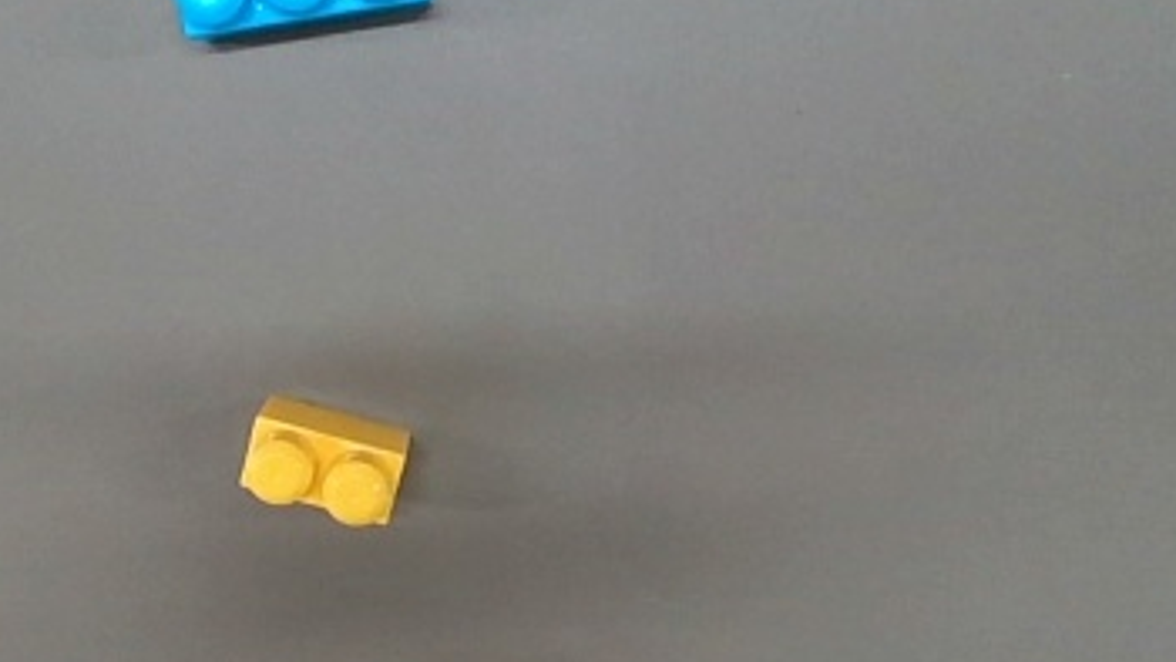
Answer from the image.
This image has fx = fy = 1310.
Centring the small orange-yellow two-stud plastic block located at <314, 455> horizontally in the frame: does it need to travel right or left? right
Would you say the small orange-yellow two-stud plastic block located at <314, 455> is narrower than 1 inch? no
